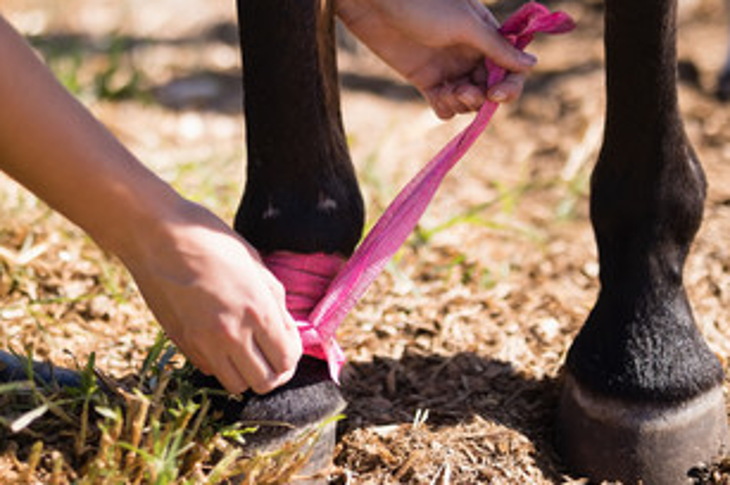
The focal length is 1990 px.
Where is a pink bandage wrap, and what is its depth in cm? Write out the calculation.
Pixel: (391, 231)
Edges: (300, 331), (552, 13)
Size in the image = √((552 - 300)² + (331 - 13)²) = 406 px
Physical size ≈ 28.2 cm
Depth = focal length × physical size / size in the image = 1990 × 28.2 / 406 = 138.2 cm
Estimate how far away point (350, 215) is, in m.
1.399
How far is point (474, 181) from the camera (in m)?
1.982
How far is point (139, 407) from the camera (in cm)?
135.2
